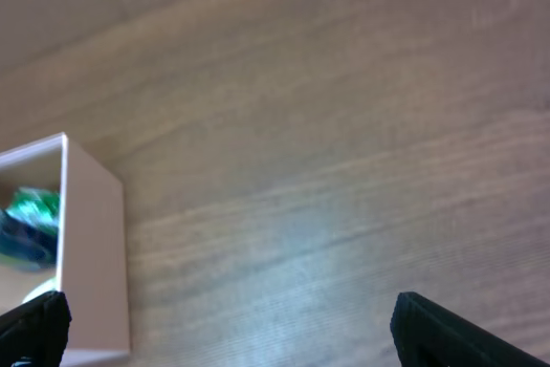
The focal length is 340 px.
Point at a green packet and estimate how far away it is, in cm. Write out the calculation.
Pixel: (34, 208)
Opposite edges: (31, 224), (39, 188)
Apparent span = sqrt((39 - 31)^2 + (224 - 188)^2) = 37 px
Physical span: about 3.3 cm
Depth = focal length * physical span / apparent span = 340 * 3.3 / 37 = 30.3 cm
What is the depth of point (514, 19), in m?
0.367
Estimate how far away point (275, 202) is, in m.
0.343
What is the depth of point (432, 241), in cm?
28.9
